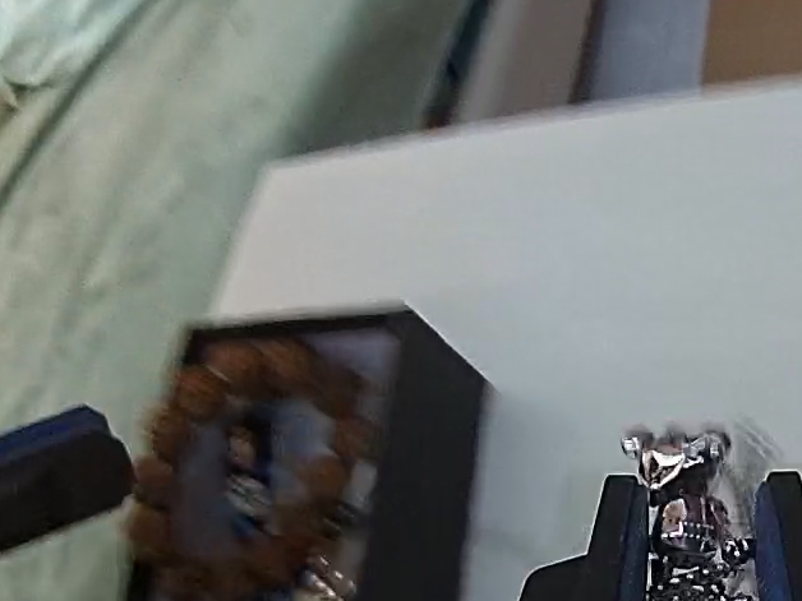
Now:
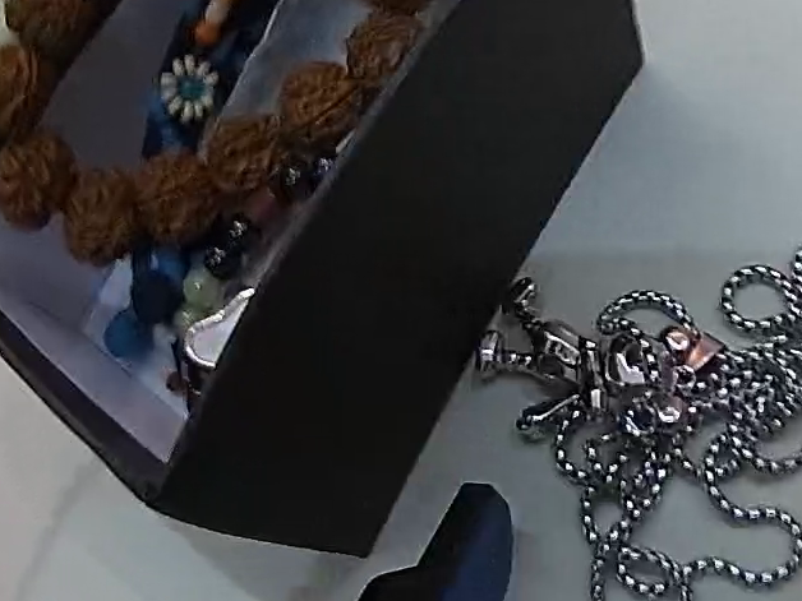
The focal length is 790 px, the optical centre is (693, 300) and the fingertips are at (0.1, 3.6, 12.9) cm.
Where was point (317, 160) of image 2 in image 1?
[337, 509]
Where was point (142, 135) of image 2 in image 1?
[231, 533]
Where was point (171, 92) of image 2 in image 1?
[240, 502]
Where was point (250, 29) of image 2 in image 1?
[268, 451]
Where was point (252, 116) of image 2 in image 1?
[293, 499]
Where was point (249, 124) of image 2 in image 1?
[294, 504]
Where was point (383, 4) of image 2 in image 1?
[337, 414]
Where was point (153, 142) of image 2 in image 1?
[240, 534]
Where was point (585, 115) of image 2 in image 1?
[466, 439]
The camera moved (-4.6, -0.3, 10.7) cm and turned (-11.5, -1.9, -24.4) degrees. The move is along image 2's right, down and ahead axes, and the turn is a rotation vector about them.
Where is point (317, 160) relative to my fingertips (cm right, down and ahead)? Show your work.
Match in image 1: (337, 509)
Lens distortion: too large to triangulate
Depth: about 13.8 cm
Right of the camera: about -7.2 cm
Down from the camera: about -2.7 cm
Offset = (right, down, depth) - fingertips = (-7.2, -2.7, 13.8) - (0.1, 3.6, 12.9) = (-7.3, -6.3, 0.9) cm
Between the fingers? no
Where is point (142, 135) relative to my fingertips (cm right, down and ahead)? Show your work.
Match in image 1: (231, 533)
Lens distortion: too large to triangulate
Depth: about 13.5 cm
Right of the camera: about -11.7 cm
Down from the camera: about -3.5 cm
Offset = (right, down, depth) - fingertips = (-11.7, -3.5, 13.5) - (0.1, 3.6, 12.9) = (-11.8, -7.1, 0.6) cm
Between the fingers? no
